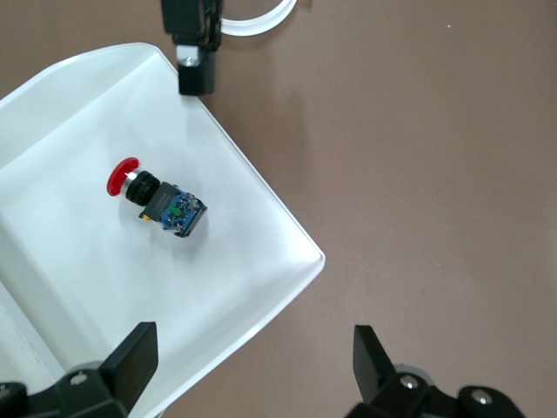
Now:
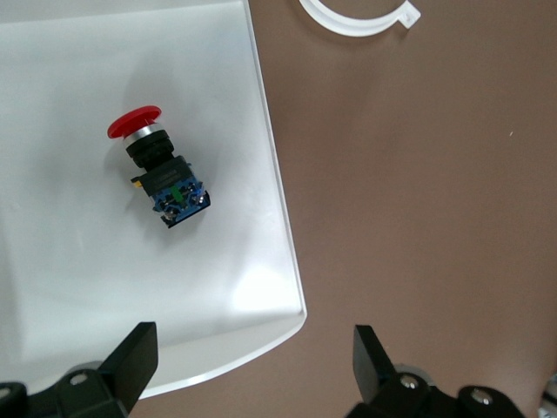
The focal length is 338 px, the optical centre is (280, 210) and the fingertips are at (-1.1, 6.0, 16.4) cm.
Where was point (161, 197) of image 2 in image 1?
[165, 217]
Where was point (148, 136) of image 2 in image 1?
[135, 179]
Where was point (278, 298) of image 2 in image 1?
[295, 252]
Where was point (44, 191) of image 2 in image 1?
[90, 258]
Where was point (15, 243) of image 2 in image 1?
[87, 304]
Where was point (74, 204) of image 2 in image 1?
[113, 257]
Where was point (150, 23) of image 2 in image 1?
[104, 104]
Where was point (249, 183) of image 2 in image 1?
[228, 177]
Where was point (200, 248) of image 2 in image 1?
[217, 244]
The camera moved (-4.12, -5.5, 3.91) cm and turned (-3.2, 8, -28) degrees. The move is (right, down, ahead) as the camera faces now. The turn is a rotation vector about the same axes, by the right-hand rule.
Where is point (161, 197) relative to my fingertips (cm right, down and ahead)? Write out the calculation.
Same point in image 1: (165, 217)
Lens distortion: small
Without the rotation = (165, 217) rotated by (3.2, -8, 28) degrees = (126, 129)
Shift in y = 129 − 197 = -68 px
Pixels from centre = 129 − 210 = -81 px
Depth = (focal length × move down − pixels from centre × move ahead) / shift = (338 × (-5.5) − (-81) × 3.91) / (-68) = (-1859 − (-316.71)) / (-68) = -1542.29 / (-68) = 22.7 cm
Right of the camera = (x − centre x) × depth / focal length = (161 − 280) × 22.7 / 338 = -8.0 cm
Down from the camera = (y − centre y) × depth / focal length = (197 − 210) × 22.7 / 338 = -0.9 cm
From the fingertips = (right, down, depth) − fingertips = (-8.0, -0.9, 22.7) − (-1.1, 6.0, 16.4) = (-6.9, -6.9, 6.3) cm
Is that point where the fingertips would close? no
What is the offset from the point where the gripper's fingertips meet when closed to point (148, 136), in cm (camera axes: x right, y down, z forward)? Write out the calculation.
Same point in image 1: (135, 179)
Lens distortion: small
Without the rotation = (135, 179) rotated by (3.2, -8, 28) degrees = (115, 76)
Shift in y = 76 − 136 = -60 px
Pixels from centre = 76 − 210 = -134 px
Depth = (focal length × move down − pixels from centre × move ahead) / shift = (338 × (-5.5) − (-134) × 3.91) / (-60) = (-1859 − (-523.94)) / (-60) = -1335.06 / (-60) = 22.3 cm
Right of the camera = (x − centre x) × depth / focal length = (148 − 280) × 22.3 / 338 = -8.7 cm
Down from the camera = (y − centre y) × depth / focal length = (136 − 210) × 22.3 / 338 = -4.9 cm
From the fingertips = (right, down, depth) − fingertips = (-8.7, -4.9, 22.3) − (-1.1, 6.0, 16.4) = (-7.6, -10.9, 5.9) cm
Is that point where the fingertips would close? no
